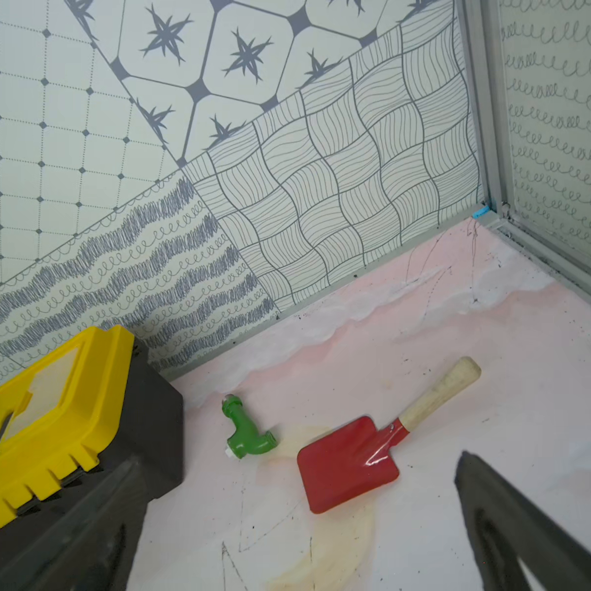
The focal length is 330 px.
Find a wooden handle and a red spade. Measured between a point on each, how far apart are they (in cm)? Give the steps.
Wooden handle: pixel (464, 374), depth ≈ 31.2 cm
Red spade: pixel (345, 464), depth ≈ 33.7 cm
Offset across the image ≈ 14.2 cm
Depth offset = 33.7 - 31.2 = 2.5 cm
Straight-line distance = sqrt(offset across the image^2 + depth offset^2) = sqrt(14.2^2 + 2.5^2) = 14.4 cm
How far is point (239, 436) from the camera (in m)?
0.407
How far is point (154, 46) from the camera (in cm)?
36.5
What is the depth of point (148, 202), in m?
0.451
